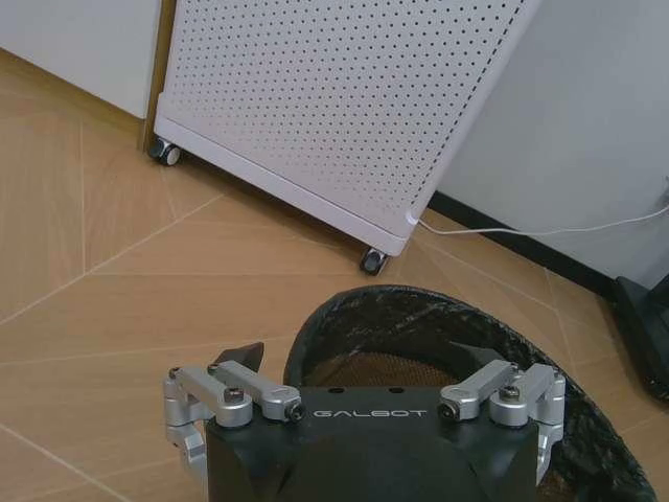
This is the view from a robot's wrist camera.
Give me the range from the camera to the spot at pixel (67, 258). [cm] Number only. 56.2
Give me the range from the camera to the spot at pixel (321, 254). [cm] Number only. 80.9
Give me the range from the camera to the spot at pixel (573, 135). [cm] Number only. 102.5
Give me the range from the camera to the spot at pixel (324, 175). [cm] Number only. 75.5
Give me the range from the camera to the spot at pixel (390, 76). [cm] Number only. 64.7
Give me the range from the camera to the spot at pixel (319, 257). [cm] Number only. 79.8
